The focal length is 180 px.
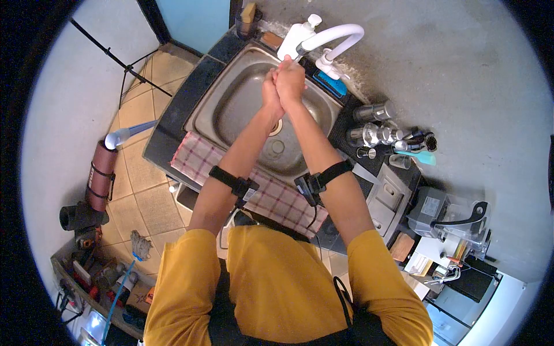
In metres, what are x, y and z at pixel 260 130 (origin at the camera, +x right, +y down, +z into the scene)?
(-0.065, -0.091, 0.354)

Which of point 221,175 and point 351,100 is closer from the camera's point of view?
point 221,175

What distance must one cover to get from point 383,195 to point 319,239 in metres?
0.407

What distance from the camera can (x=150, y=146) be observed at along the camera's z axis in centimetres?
42.8

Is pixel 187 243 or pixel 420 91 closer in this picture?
pixel 187 243

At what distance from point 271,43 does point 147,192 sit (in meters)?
1.447

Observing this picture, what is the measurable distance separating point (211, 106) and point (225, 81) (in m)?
0.098

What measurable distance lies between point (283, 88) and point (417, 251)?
1306 mm

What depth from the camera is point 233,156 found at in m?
0.320

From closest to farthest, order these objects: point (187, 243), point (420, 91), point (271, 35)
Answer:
point (187, 243), point (420, 91), point (271, 35)

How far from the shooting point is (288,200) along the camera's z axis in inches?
23.84

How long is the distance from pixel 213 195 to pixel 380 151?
0.700 meters

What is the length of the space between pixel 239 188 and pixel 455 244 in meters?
1.250

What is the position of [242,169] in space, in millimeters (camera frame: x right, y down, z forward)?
(-95, -12, 331)

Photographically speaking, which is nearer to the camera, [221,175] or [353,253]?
[353,253]

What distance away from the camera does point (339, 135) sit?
659 mm

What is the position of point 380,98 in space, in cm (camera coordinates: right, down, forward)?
(33.3, -28.6, 56.4)

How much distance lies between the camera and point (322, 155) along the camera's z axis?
320 mm

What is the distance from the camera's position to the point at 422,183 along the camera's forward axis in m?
0.878

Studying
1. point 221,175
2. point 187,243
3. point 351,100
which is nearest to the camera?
point 187,243

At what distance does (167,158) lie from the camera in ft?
1.475

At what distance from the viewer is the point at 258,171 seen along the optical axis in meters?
0.558

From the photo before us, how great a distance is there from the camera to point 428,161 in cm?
57.4
